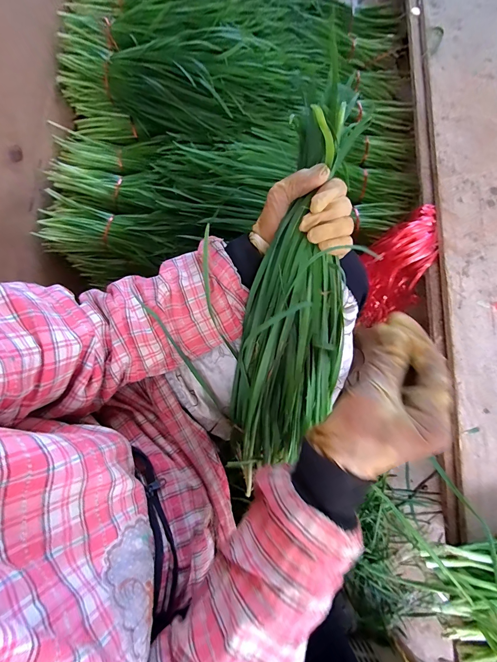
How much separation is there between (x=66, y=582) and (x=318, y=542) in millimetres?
157

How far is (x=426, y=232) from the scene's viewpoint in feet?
1.446

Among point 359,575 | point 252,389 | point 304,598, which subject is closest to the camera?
point 304,598

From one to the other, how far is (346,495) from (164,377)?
0.778 ft

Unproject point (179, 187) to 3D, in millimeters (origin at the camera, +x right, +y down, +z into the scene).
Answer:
(-131, -272, 583)

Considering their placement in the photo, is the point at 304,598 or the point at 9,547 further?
the point at 304,598

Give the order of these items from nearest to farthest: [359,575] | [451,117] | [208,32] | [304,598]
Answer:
[304,598], [451,117], [208,32], [359,575]

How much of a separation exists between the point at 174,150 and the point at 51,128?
27.0 cm

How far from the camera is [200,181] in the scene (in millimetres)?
570

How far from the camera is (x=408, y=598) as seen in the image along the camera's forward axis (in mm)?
664

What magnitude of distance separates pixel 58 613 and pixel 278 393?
0.227m

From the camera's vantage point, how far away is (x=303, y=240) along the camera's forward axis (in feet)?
0.937

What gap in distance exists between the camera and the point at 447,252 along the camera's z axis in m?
0.426

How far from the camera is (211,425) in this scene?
385 millimetres

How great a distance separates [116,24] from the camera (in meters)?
0.624

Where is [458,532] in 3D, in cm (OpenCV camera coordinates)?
(24.3, 23.3, 35.7)

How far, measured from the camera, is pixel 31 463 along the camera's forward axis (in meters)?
0.175

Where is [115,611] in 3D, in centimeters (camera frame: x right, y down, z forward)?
(-8.5, 17.9, 19.7)

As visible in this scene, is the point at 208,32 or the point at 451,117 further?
the point at 208,32

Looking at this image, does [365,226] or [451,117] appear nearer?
[451,117]

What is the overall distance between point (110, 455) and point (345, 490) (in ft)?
0.575

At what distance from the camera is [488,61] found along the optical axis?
501 mm

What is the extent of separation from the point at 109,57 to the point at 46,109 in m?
0.161
